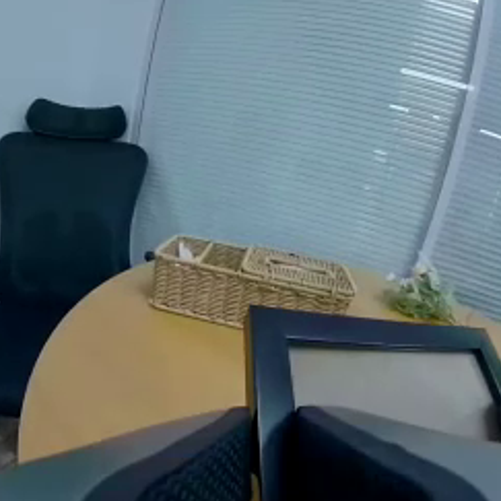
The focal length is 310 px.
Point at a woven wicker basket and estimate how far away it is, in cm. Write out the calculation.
Position in the image: (213, 287)
Endpoints: (154, 273), (348, 302)
Size in the image = √((348 − 154)² + (302 − 273)²) = 196 px
Physical size ≈ 28.5 cm
Depth = focal length × physical size ÷ size in the image = 310 × 28.5 ÷ 196 = 45.1 cm
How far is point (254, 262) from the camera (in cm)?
46.4
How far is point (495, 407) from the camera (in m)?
0.139
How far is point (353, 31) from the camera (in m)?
0.780
